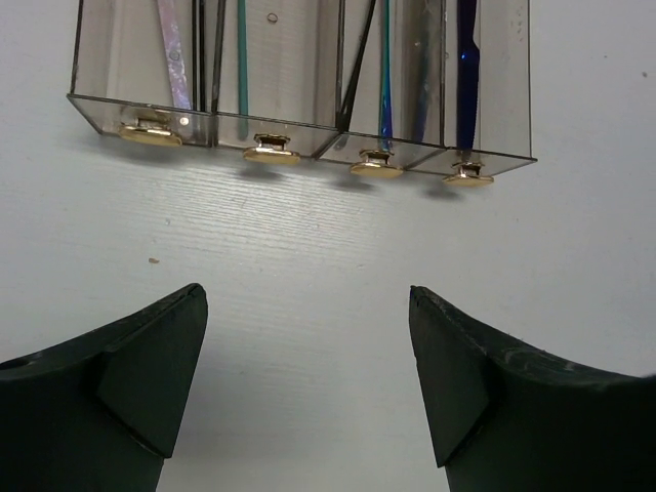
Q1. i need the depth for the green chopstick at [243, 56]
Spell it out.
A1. Twelve inches

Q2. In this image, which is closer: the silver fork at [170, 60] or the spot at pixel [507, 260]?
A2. The silver fork at [170, 60]

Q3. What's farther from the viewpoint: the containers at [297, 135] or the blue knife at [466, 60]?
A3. The blue knife

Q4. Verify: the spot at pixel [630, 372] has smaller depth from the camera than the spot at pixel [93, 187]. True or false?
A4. False

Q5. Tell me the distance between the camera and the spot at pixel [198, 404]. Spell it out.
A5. Twelve inches

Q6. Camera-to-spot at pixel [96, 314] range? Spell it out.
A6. Eleven inches

